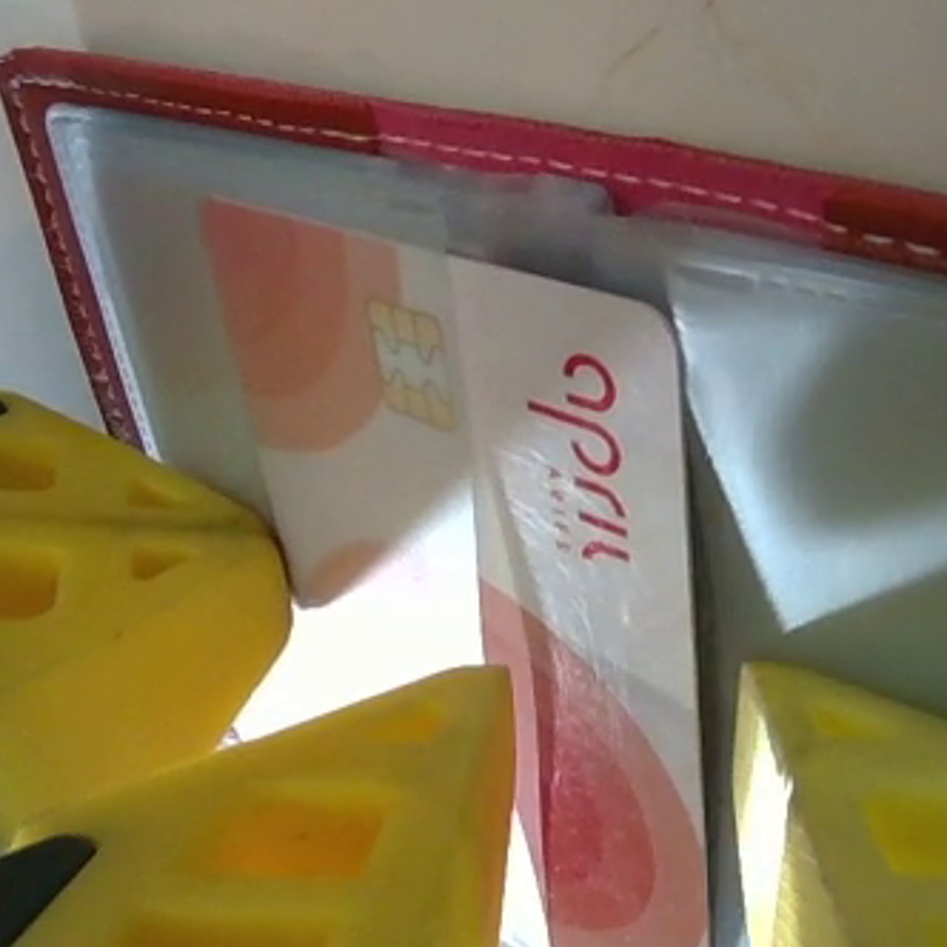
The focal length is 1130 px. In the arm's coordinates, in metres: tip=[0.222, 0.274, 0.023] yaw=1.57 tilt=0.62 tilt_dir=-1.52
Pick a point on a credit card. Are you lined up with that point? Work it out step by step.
Credit card: at (560, 463)
Where the gripper would land if lowered vertically: (653, 691)
Offset right in the picture ≈ -0.011 m
Offset up in the picture ≈ 0.019 m
Picture right, in the arm's axes = (cos(yaw), sin(yaw)) = (cos(1.57), sin(1.57)) = (0.001, 1.000)
Picture up, in the arm's axes = (-sin(yaw), cos(yaw)) = (-1.000, 0.001)
Move = offset right * picture right + offset up * picture up = -0.011 * (0.001, 1.000) + 0.019 * (-1.000, 0.001) = (-0.019, -0.011) m
Goal = tip + move = (0.222, 0.274) + (-0.019, -0.011) = (0.203, 0.263) m
Distance to move = sqrt((-0.019)^2 + (-0.011)^2) = 0.022 m
Lined up (within 0.02 m)? 0.022 >= 0.02, so no
